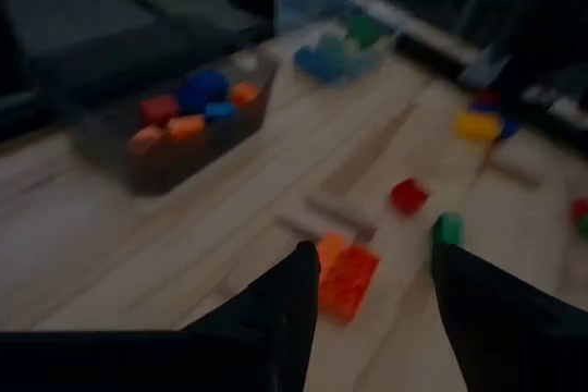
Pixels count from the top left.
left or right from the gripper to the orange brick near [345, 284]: left
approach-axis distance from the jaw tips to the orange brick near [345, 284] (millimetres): 159
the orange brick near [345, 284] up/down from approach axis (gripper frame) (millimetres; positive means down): 114
